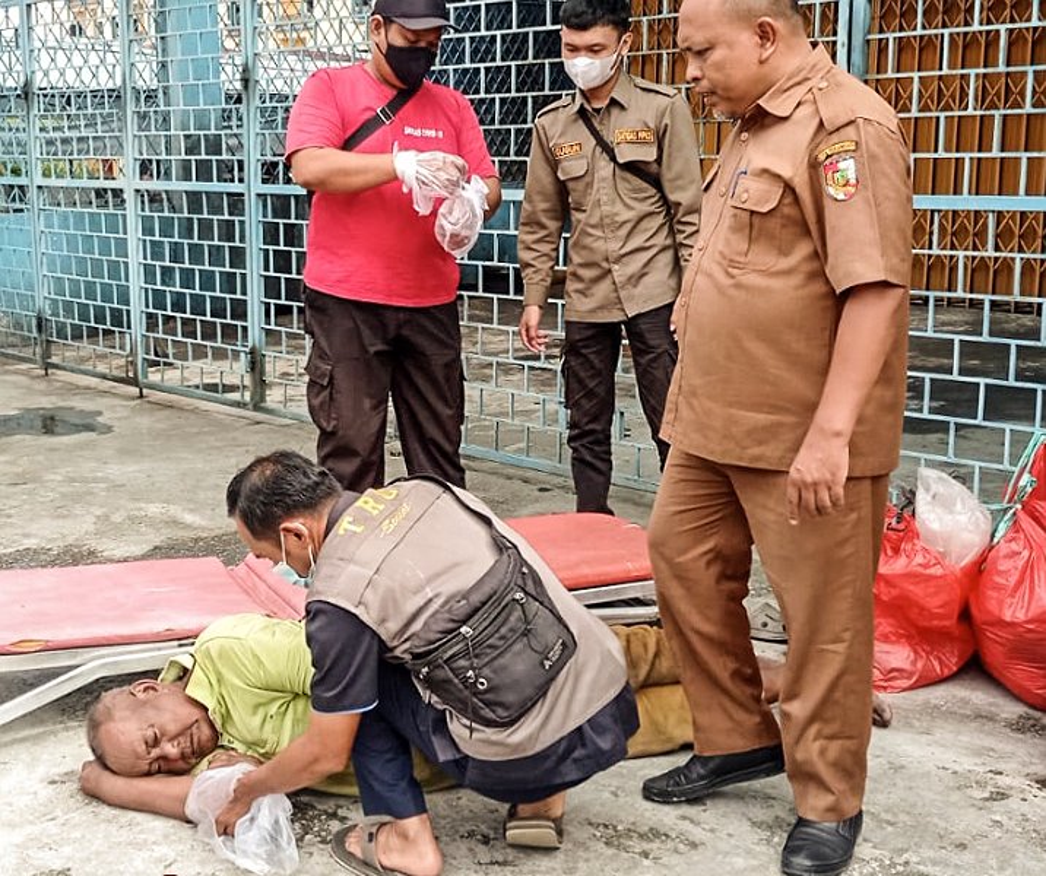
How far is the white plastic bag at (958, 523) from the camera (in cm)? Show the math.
Edges: (952, 477), (952, 565)
Physical size ≈ 22.4 cm
Apparent size = 565 - 477 = 88 px
Focal length ≈ 1360 px
Depth = focal length × physical size / apparent size = 1360 × 22.4 / 88 = 346.2 cm
